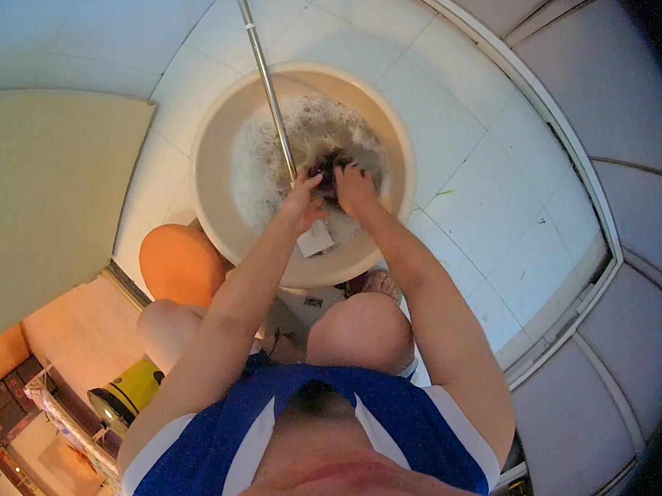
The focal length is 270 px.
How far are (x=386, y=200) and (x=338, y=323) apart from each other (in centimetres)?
36.5

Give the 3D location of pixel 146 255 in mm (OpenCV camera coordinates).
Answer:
(-527, 22, 632)

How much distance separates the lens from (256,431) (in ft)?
0.62

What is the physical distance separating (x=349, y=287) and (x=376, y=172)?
0.33 metres

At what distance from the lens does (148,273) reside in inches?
25.06

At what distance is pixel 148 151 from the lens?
0.72 metres

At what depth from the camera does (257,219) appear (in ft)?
2.27

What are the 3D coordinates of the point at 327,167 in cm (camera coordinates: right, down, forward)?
(-0.5, -19.8, 63.7)

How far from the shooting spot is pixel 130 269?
92.1 centimetres

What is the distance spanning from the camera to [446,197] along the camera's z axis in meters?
0.67

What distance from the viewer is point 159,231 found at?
0.62 metres

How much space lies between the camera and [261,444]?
0.17 metres

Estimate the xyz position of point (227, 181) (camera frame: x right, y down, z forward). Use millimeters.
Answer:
(-284, -187, 684)

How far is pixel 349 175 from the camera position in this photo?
0.60 m

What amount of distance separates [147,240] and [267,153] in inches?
16.79
